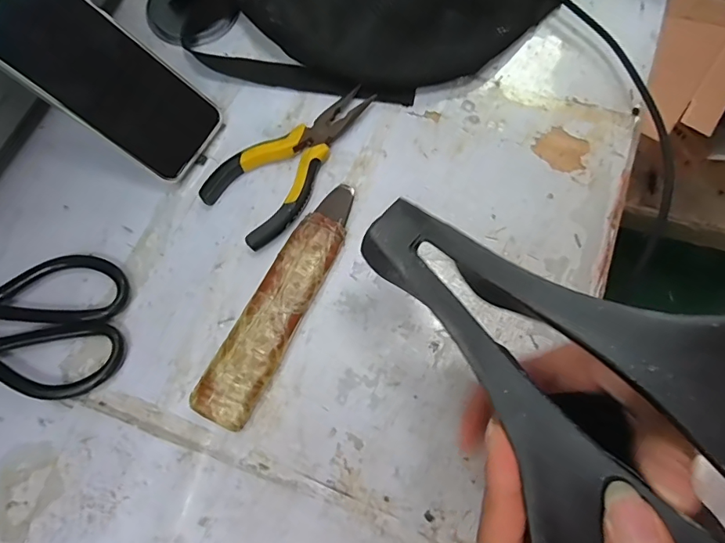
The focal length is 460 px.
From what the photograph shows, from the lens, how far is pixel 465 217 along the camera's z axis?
361mm

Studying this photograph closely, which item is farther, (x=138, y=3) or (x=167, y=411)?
(x=138, y=3)

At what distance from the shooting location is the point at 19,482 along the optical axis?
1.004ft

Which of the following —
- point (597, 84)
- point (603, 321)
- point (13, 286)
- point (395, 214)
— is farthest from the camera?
point (597, 84)

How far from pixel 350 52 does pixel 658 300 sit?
111.9 cm

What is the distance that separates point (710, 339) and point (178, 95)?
373mm

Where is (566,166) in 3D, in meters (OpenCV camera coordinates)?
(0.165, -0.085, 0.375)

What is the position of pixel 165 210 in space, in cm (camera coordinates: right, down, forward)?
(-15.5, -4.8, 36.4)

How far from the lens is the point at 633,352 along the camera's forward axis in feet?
0.648

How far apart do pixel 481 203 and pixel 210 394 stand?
0.244 m

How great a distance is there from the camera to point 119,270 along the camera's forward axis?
1.132ft

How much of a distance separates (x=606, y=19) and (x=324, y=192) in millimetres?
300

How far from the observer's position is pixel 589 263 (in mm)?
349

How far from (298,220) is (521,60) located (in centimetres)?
24.0

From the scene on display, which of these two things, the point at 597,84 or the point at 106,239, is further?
the point at 597,84

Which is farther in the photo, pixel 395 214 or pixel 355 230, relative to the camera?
pixel 355 230

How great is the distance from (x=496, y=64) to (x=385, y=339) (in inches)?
10.15

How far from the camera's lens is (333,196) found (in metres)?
0.355

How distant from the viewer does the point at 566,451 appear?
19.3cm

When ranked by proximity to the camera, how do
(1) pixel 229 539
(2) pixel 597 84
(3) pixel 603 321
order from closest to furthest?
(3) pixel 603 321
(1) pixel 229 539
(2) pixel 597 84

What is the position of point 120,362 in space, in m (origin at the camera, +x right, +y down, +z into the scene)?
(-0.172, 0.065, 0.330)

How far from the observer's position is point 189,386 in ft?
1.058

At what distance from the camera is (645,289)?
1181 millimetres
